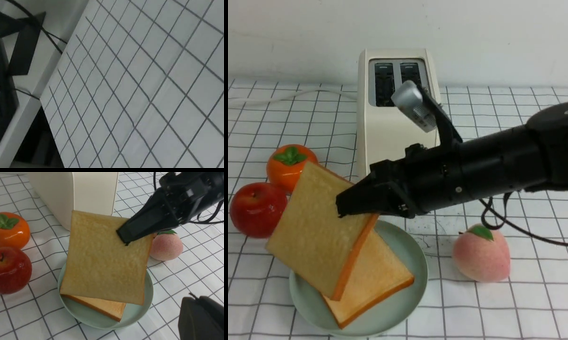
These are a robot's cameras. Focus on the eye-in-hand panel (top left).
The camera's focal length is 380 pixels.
(1) How far into the scene is the white desk at x=28, y=103, counting from the camera (m)? Roughly is fine.
Solution: 0.80 m
(2) Can you estimate how far the white desk at x=28, y=103 is from the spot at x=117, y=68 (m)? Roughly is fine.
Solution: 0.26 m
(3) Report the point-to-point distance between the spot at x=19, y=43 and the spot at x=11, y=133. (Unit: m) Roughly is fine.
Solution: 0.25 m
